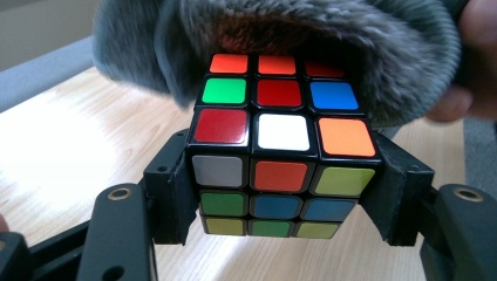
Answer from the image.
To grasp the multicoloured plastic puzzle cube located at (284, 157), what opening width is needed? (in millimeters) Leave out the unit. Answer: 58
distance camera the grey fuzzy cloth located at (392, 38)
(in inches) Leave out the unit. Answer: 3.9
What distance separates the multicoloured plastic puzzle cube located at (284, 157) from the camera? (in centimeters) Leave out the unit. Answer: 7.7
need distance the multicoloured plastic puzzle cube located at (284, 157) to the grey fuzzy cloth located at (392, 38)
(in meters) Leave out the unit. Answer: 0.067
